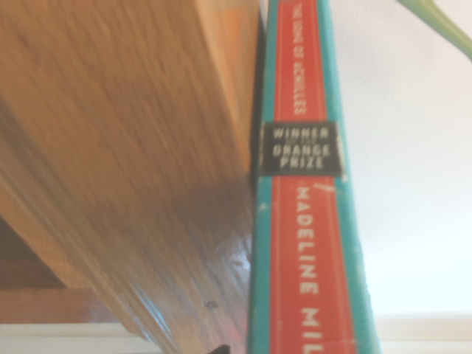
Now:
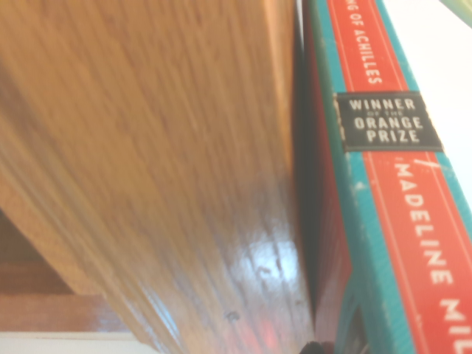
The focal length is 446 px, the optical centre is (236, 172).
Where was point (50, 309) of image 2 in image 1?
[44, 302]
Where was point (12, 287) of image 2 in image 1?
[8, 282]
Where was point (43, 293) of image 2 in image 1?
[37, 287]
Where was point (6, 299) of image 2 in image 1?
[2, 293]
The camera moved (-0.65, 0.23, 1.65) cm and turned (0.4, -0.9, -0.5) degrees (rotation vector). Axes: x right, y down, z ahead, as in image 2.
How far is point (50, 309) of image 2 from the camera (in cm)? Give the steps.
Same point in image 1: (44, 302)
Lens distortion: small
Corrected for the turn = (44, 302) rotated by (-0.4, 0.9, 0.5) degrees = (51, 303)
Disparity in y = 303 - 309 = -6 px, too small to triangulate
Depth ≈ 19.9 cm
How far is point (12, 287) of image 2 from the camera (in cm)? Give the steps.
Same point in image 1: (8, 282)
Lens distortion: small
Corrected for the turn = (8, 282) rotated by (-0.4, 0.9, 0.5) degrees = (15, 282)
Disparity in y = 282 - 287 = -5 px, too small to triangulate
Depth ≈ 19.6 cm
